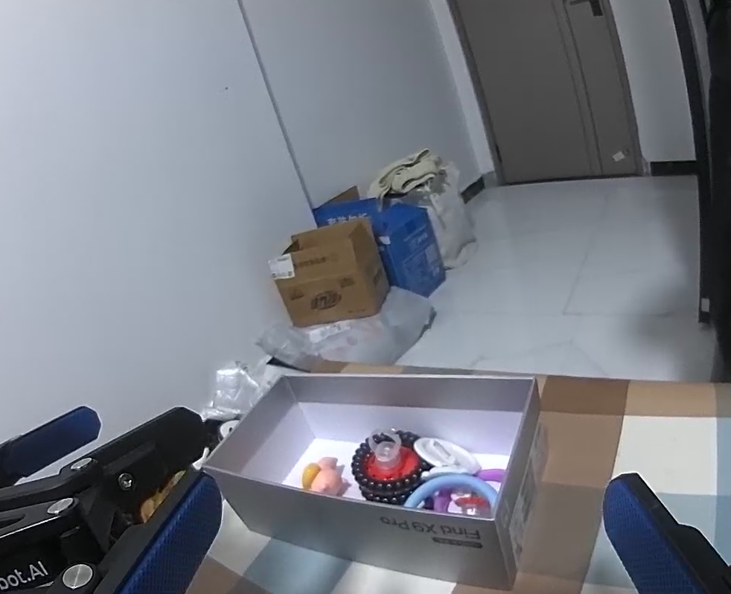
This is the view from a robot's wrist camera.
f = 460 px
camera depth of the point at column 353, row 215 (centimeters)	139
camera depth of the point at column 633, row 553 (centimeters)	7
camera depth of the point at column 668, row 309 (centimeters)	99
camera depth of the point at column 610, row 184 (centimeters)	203
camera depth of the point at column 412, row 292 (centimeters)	136
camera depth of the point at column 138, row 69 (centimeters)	96
